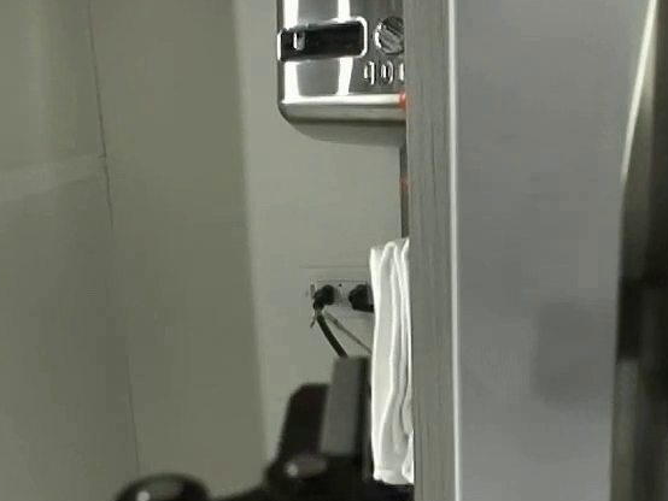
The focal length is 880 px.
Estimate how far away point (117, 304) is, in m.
1.165
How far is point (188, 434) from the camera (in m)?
1.225
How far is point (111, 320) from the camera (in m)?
1.150
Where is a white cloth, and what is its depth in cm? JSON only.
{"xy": [388, 257], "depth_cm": 52.2}
